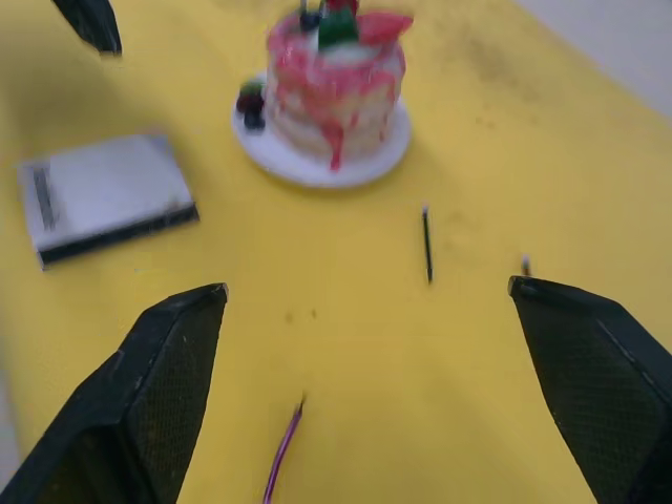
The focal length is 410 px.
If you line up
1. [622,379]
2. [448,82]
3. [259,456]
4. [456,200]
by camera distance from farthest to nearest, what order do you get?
[448,82] > [456,200] > [259,456] > [622,379]

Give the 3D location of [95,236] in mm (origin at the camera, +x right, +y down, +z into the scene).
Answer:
(-133, -6, 226)

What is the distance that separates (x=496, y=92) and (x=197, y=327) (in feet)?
1.140

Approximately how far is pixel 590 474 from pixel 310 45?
8.88 inches

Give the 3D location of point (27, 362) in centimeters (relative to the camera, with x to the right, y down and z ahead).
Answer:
(-14.6, 5.5, 19.3)

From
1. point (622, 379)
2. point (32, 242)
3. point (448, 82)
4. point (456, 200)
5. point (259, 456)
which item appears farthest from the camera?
point (448, 82)

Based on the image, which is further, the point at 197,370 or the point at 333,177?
the point at 333,177

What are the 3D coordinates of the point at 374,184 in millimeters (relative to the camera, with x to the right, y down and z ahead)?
(27, -43, 276)

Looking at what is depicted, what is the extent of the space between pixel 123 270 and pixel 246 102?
0.134 metres

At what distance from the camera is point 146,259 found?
22.8 cm

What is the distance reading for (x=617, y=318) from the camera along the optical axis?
2.81 inches

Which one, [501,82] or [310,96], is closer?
[310,96]

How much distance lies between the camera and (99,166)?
251 millimetres

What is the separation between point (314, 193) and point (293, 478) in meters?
0.162

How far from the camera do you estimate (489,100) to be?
34.2 centimetres

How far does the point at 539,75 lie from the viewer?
1.220 feet

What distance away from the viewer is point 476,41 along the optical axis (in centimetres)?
38.7

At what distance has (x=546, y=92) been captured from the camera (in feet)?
1.180

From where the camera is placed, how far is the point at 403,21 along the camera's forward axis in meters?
0.225

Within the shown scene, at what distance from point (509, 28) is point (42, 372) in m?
0.472

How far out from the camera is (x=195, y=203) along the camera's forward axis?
25.1 cm

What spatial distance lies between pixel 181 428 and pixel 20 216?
0.743ft

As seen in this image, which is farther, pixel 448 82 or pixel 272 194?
pixel 448 82
